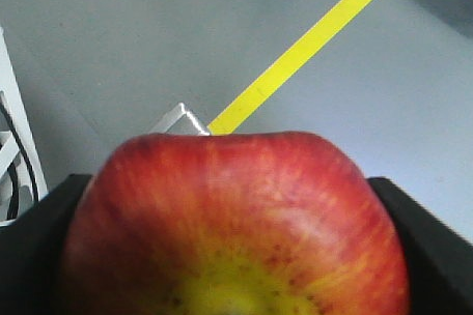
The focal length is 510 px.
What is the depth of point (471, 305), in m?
0.071
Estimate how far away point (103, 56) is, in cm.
132.4
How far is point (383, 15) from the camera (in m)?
1.187
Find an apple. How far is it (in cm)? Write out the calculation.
Pixel: (233, 241)
Edges: (65, 240), (398, 240)
Apparent size = 398 − 65 = 333 px
True size ≈ 6.1 cm
Depth = focal length × true size / apparent size = 510 × 6.1 / 333 = 9.3 cm
